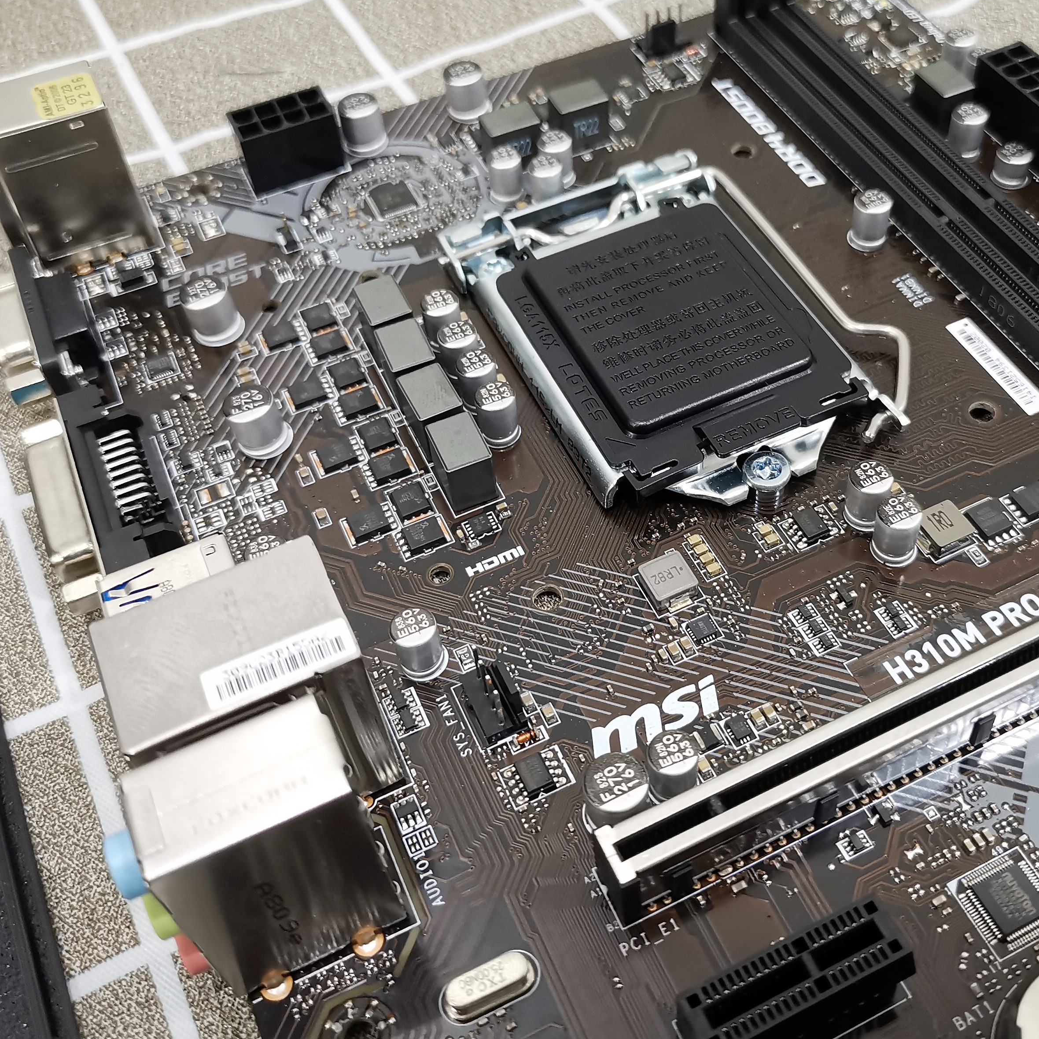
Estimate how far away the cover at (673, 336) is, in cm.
20.2
